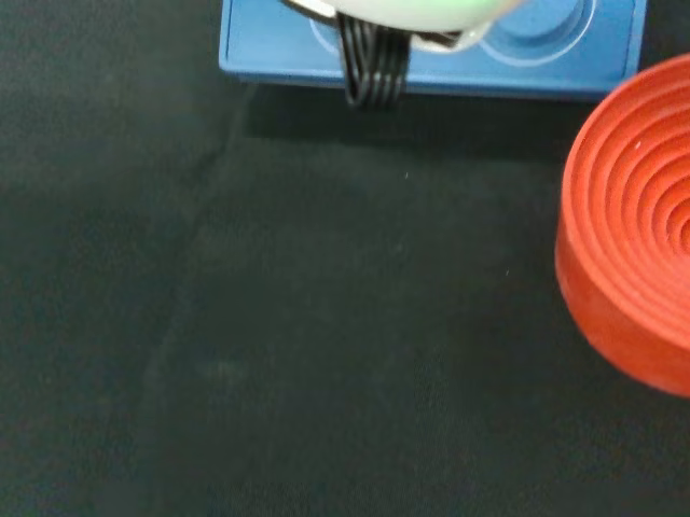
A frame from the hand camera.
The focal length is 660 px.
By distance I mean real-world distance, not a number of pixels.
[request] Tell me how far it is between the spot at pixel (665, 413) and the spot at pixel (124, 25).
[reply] approximately 28.5 centimetres
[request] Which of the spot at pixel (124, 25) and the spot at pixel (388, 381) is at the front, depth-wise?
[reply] the spot at pixel (388, 381)
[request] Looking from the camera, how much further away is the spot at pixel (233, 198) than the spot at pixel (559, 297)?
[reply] approximately 4.4 centimetres
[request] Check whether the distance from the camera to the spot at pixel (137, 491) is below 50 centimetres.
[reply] yes
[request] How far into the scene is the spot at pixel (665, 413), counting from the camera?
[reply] approximately 20.9 centimetres
